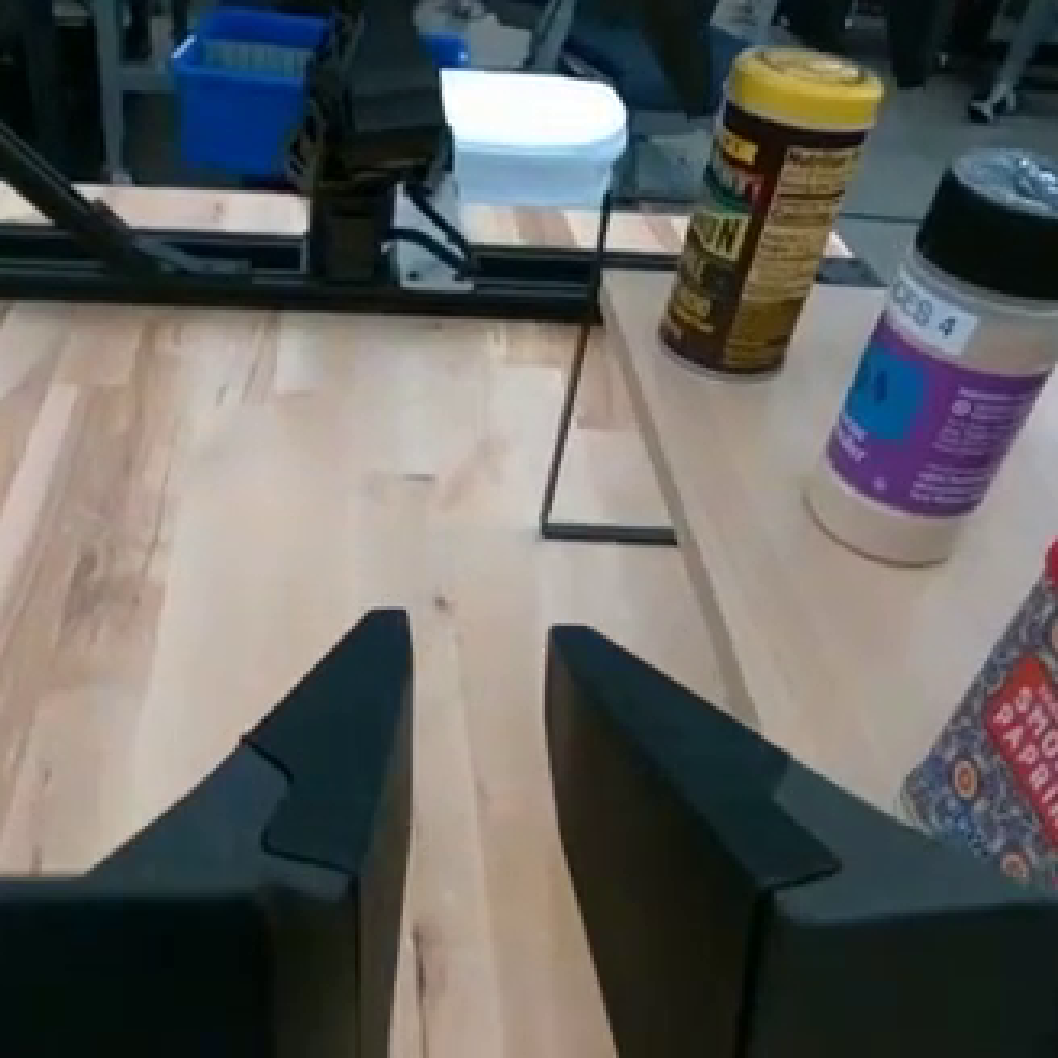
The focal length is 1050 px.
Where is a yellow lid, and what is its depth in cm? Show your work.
Location: (791, 85)
Edges: (733, 71), (875, 102)
Size in pixels = sqrt((875 - 733)^2 + (102 - 71)^2) = 145 px
Physical size ≈ 4.5 cm
Depth = focal length * physical size / size in pixels = 1050 * 4.5 / 145 = 32.6 cm
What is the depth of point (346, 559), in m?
0.514
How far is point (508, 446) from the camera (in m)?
0.598
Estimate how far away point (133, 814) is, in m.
0.397
